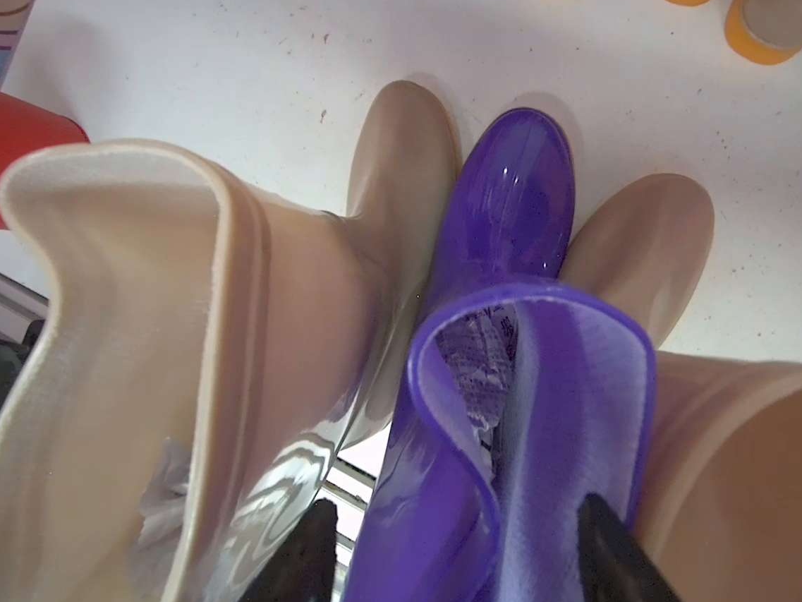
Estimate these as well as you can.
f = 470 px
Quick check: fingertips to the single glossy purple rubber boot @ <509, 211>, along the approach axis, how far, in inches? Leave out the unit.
9.2
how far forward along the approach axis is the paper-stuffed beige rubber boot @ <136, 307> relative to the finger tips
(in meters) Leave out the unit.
0.057
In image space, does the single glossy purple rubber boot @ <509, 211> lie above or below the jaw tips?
above
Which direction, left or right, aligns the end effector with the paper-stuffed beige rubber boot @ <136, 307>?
left
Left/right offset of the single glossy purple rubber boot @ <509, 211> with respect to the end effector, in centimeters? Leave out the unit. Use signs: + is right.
+3.0
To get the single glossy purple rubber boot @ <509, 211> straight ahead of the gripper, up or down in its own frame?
down
